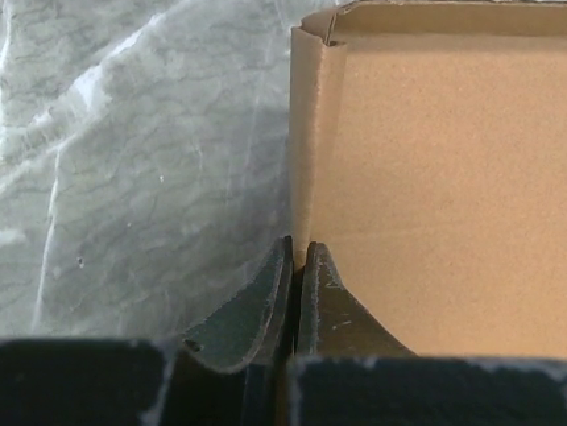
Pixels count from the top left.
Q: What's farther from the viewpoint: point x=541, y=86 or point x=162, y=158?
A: point x=162, y=158
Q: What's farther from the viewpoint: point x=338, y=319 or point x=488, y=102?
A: point x=488, y=102
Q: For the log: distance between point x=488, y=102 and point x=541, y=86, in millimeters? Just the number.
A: 20
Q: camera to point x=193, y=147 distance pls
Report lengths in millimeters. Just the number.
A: 202
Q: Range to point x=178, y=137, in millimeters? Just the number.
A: 200
